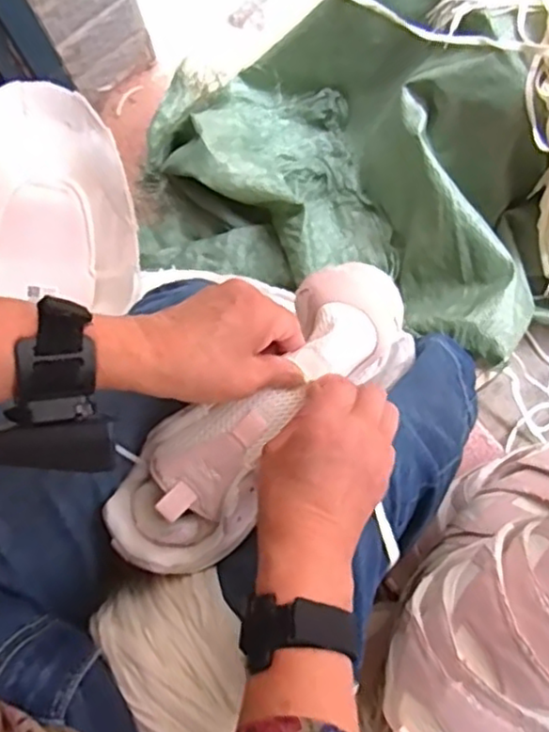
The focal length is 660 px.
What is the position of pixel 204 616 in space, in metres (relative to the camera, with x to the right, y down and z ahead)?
(-0.043, 0.157, 0.418)

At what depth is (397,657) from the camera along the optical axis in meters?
0.495

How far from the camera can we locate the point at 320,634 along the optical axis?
12.70 inches

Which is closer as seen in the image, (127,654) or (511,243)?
(127,654)

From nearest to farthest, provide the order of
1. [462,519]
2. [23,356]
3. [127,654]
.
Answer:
[23,356] < [127,654] < [462,519]

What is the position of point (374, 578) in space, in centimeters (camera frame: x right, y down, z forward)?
(6.9, 14.5, 44.8)

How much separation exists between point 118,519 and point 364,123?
0.698m

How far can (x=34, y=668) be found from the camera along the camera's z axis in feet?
1.088

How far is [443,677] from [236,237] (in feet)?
2.056

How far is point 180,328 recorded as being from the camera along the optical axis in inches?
14.24

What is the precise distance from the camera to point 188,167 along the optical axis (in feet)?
2.819

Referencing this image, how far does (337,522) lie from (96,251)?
0.346m

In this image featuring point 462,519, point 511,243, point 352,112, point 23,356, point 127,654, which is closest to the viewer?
point 23,356

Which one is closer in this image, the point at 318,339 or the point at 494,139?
the point at 318,339

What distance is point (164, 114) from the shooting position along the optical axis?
3.114ft

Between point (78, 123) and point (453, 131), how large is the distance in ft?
1.384

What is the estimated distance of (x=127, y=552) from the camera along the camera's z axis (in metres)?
0.440

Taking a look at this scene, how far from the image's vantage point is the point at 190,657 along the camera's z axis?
40.2 centimetres

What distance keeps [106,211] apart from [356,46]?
47.7cm

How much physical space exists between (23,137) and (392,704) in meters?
0.537

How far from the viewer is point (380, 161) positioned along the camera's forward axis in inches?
34.37

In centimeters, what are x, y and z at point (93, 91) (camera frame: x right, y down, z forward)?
(-26.1, -39.8, 99.4)

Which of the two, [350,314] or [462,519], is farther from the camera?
[462,519]
